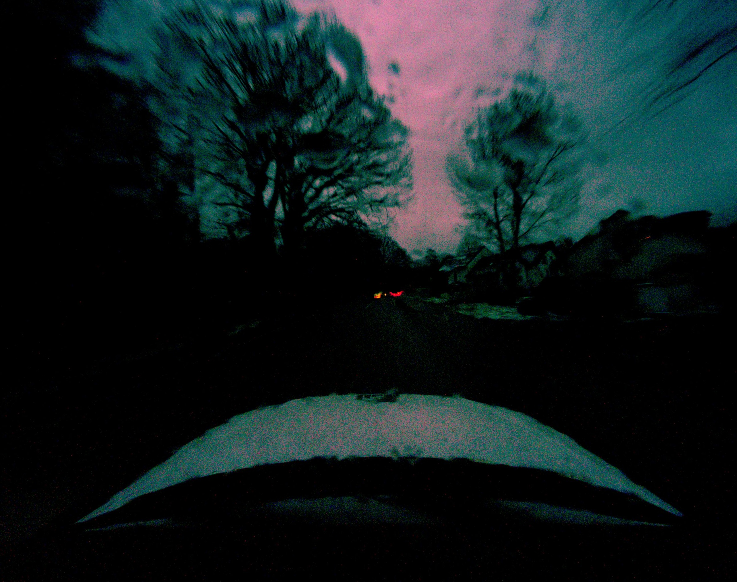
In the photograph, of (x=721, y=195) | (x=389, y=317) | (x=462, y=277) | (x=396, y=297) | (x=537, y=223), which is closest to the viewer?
(x=721, y=195)

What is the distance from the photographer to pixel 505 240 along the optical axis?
2423cm

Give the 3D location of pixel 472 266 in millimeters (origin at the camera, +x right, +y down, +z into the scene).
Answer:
(20874, -4853, 58519)

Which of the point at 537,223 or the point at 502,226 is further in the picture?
the point at 502,226

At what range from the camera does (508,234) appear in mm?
27872

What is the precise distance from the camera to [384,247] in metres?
21.6

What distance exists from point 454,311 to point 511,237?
31.0 feet

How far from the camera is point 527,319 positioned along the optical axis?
14144 mm

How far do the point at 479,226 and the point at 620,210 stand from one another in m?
17.1

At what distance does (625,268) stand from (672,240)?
174 inches

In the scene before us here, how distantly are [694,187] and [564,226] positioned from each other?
61.6 feet

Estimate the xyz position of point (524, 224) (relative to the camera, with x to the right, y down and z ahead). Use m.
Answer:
(14.35, -6.13, 26.24)

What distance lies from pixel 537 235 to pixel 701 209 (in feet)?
65.4

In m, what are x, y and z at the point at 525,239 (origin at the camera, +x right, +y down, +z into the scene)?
(13.79, -4.43, 25.07)

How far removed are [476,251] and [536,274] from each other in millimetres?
17413

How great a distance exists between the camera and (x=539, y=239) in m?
25.4

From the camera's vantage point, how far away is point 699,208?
6.78m

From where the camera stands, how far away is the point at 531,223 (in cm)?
2194

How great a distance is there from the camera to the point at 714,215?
6931 mm

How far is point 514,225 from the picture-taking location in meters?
23.7

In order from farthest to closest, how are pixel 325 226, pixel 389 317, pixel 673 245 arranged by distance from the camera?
pixel 673 245 > pixel 389 317 > pixel 325 226

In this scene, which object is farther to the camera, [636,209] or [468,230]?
[636,209]

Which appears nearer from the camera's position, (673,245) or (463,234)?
(463,234)
